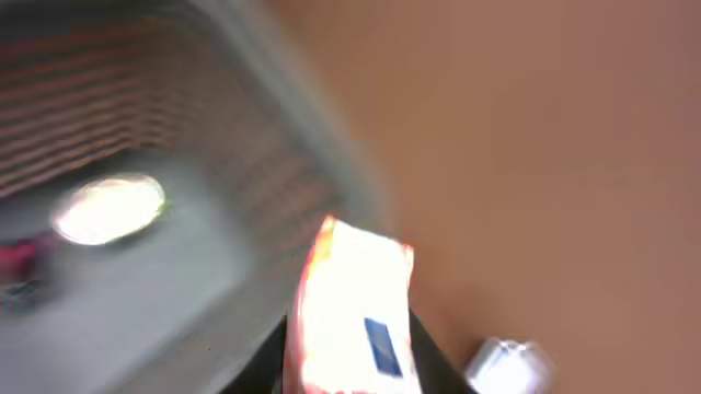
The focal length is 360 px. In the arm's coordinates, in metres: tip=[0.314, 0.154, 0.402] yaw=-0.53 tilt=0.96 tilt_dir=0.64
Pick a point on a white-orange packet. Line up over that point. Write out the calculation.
White-orange packet: pixel (351, 290)
Spot straight below the gripper: (185, 339)
Error right in the image ≈ -0.014 m, after correcting for the viewing angle (in raw pixels, the point is right of the landing spot)
Error up in the image ≈ 0.004 m
Image right, in the arm's axes = (cos(yaw), sin(yaw)) = (cos(-0.53), sin(-0.53)) = (0.863, -0.506)
Image up, in the arm's axes = (-sin(yaw), cos(yaw)) = (0.506, 0.863)
Move = error right * image right + error up * image up = -0.014 * (0.863, -0.506) + 0.004 * (0.506, 0.863) = (-0.010, 0.011) m
New position = tip + move = (0.314, 0.154) + (-0.010, 0.011) = (0.304, 0.165) m
Distance to move = sqrt((-0.010)^2 + 0.011^2) = 0.015 m
Already lined up (within 0.02 m)? 0.015 < 0.02, so yes
